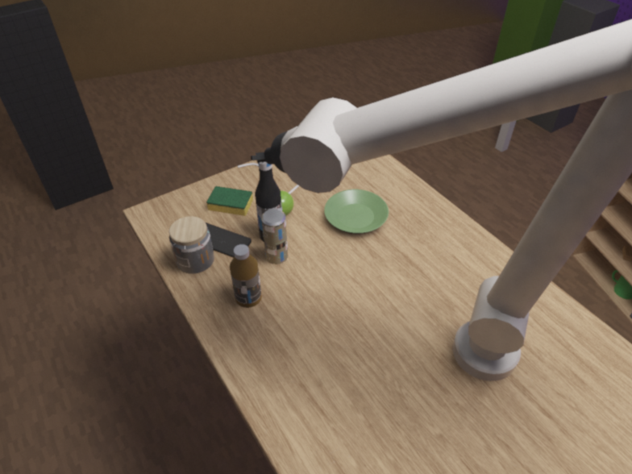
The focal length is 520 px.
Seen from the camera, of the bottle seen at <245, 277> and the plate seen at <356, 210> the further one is the plate.
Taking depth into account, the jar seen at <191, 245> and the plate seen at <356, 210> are 44 cm apart.
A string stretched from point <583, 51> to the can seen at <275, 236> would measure 72 cm.
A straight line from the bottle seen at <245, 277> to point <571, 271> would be 189 cm long.
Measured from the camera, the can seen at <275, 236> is 114 cm away.
